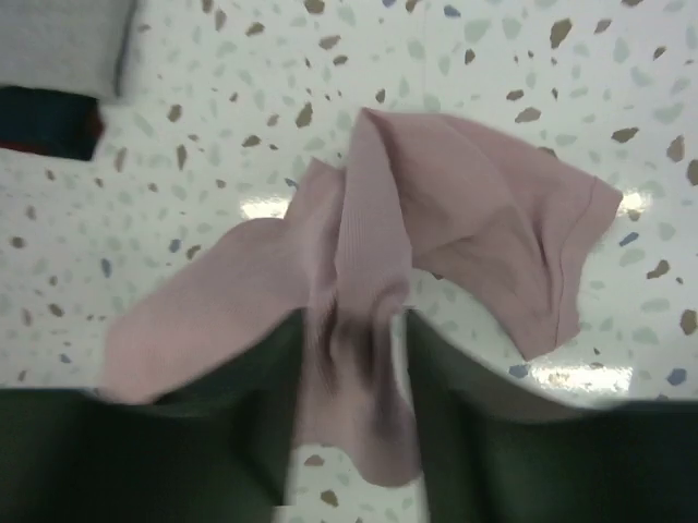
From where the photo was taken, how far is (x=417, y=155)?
347mm

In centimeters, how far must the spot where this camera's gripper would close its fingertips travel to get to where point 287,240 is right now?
24.3

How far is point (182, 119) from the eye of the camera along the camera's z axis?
431 millimetres

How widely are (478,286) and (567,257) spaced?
0.07 metres

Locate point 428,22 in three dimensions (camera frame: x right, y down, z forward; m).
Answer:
(0.062, -0.217, 0.374)

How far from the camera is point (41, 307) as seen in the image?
48.3 cm

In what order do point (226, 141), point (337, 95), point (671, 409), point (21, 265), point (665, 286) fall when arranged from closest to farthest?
point (671, 409)
point (665, 286)
point (337, 95)
point (226, 141)
point (21, 265)

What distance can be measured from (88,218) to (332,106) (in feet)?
0.96

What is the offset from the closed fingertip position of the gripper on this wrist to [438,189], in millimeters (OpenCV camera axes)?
(67, -82, 196)

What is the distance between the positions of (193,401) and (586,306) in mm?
361

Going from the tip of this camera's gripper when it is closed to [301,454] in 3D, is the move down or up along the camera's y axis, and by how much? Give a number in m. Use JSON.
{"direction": "down", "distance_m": 0.166}

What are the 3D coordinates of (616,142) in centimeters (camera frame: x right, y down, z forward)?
(21.1, -10.3, 34.6)

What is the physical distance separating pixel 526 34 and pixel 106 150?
42.7 cm

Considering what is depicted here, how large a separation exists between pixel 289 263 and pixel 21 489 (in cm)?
33.5

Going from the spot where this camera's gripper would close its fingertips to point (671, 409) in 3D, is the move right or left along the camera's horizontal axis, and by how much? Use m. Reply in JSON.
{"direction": "right", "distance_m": 0.026}

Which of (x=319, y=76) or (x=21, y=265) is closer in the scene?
(x=319, y=76)

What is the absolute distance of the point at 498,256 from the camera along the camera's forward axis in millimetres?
354

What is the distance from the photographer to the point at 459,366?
93mm

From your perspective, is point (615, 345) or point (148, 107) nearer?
point (615, 345)

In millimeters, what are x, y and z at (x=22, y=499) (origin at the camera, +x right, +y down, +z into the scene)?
(-23, 16, 29)

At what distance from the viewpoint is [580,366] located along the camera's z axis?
0.36 m

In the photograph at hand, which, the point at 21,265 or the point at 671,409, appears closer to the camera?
the point at 671,409

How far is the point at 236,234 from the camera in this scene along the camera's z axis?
406mm

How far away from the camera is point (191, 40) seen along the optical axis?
425mm

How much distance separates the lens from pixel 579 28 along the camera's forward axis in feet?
1.14

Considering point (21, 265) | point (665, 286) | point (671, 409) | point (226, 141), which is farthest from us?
point (21, 265)

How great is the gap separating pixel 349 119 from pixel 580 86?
197mm
